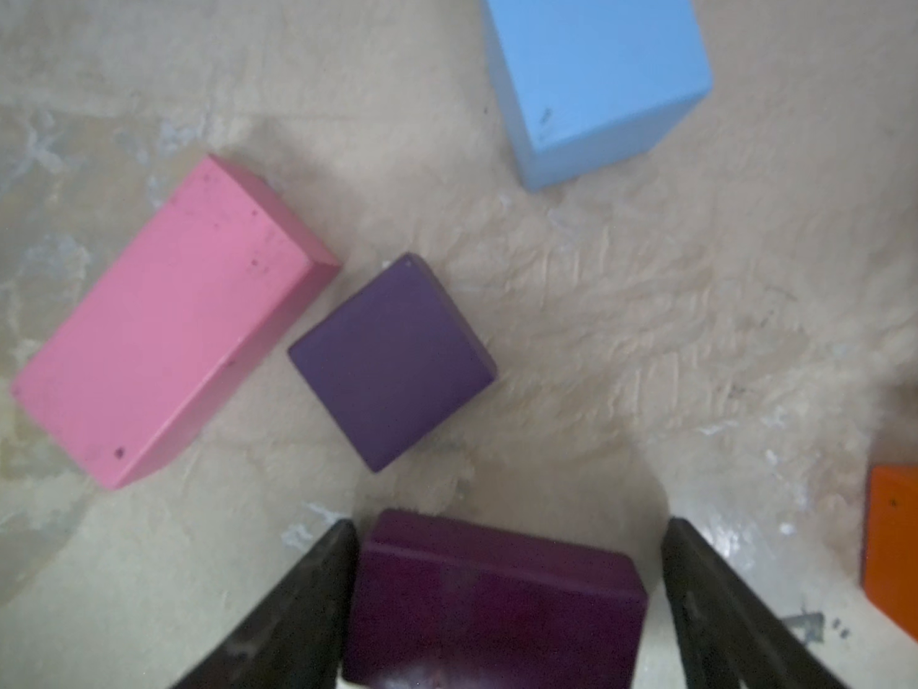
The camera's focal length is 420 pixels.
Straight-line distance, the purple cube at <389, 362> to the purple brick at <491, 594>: 4.7 cm.
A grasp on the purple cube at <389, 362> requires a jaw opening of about 3.2 cm.
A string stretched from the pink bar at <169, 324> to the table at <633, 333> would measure 9.8 cm.
